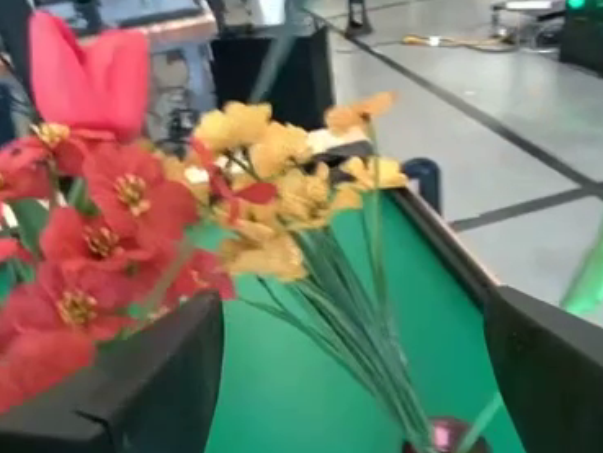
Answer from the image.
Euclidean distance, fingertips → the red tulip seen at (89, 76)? It's 137 millimetres.
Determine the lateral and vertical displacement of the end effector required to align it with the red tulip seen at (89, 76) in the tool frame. Move 85 millimetres to the left and 40 millimetres up.
